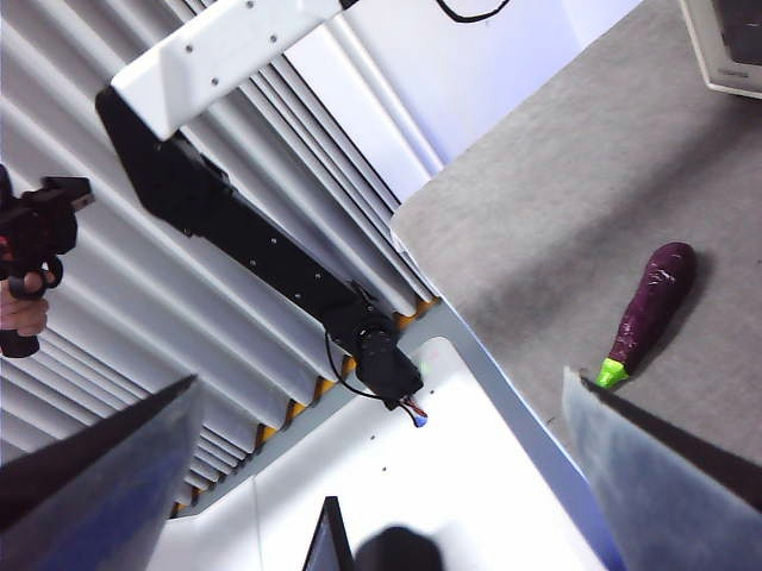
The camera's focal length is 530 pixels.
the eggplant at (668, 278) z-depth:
51.1 cm
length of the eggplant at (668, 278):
15.1 cm
